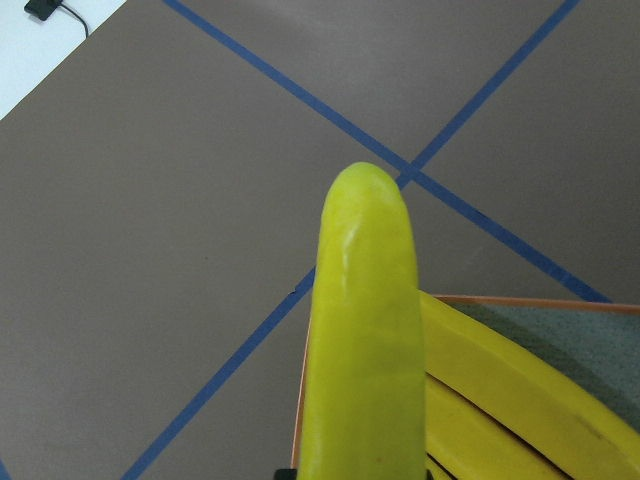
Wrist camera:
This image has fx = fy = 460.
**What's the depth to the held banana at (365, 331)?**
5.0 in

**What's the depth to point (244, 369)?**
13.1 in

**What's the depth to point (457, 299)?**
11.5 in

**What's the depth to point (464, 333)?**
9.0 in

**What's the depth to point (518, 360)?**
8.9 in

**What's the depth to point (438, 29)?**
14.2 in

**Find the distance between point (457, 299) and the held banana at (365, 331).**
7.1 in

